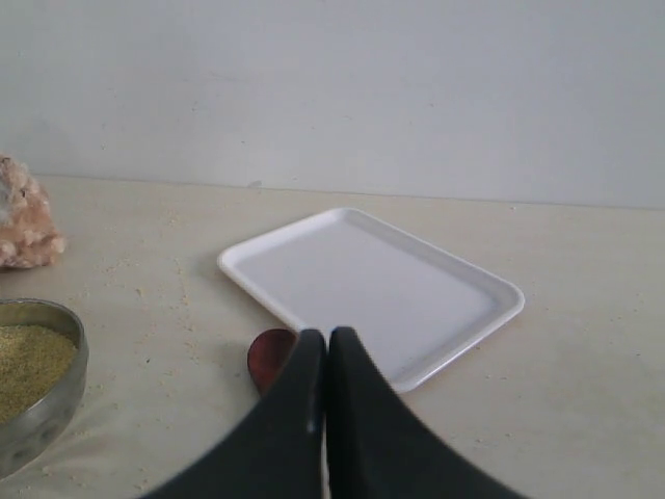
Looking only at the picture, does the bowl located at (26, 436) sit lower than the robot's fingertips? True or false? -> True.
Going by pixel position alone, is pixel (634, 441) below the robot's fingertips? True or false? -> True.
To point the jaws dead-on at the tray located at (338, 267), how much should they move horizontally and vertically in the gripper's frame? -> 1.3 cm to the right; 15.1 cm down.
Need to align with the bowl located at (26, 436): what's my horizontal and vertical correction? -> 17.3 cm to the left; 14.4 cm down.
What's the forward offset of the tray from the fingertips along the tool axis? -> 38.0 cm.
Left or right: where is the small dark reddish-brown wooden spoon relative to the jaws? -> Left.
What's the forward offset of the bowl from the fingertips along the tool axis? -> 13.8 cm.
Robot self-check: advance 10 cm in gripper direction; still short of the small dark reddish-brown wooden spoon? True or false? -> True.
